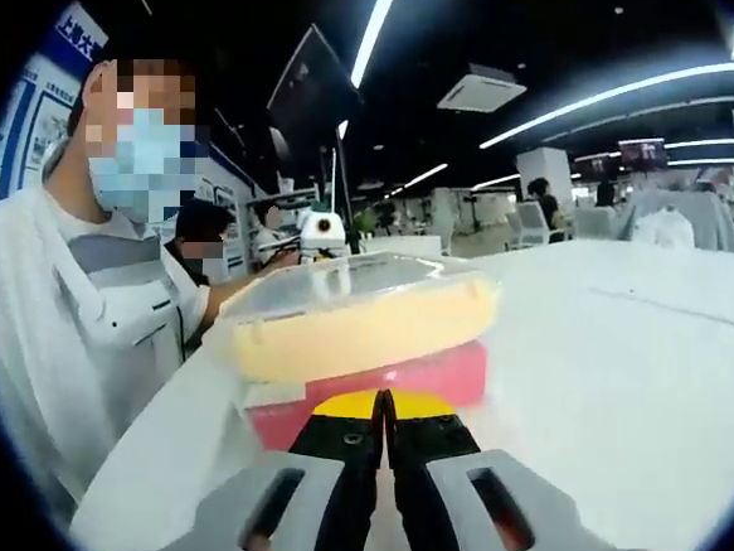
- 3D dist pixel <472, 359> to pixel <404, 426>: 87mm.
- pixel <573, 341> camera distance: 189mm.
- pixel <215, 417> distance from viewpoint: 168mm.
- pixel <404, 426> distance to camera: 81mm.
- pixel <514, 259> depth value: 647mm.
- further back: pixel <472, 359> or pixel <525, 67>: Pixel <525, 67>.
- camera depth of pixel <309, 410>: 133mm.
